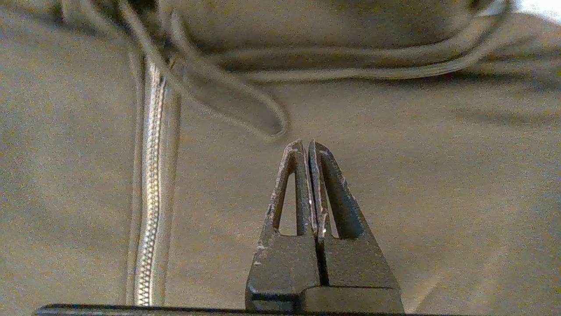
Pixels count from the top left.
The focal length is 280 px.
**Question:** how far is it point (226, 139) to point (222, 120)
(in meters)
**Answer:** About 0.012 m.

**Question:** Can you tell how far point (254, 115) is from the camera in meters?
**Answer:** 0.179 m, roughly.

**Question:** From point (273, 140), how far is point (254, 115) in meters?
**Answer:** Somewhere around 0.019 m.

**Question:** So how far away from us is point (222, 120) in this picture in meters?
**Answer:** 0.178 m, roughly.

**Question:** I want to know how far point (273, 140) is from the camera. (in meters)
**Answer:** Around 0.179 m.

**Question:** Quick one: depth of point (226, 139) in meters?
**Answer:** Roughly 0.179 m from the viewpoint.

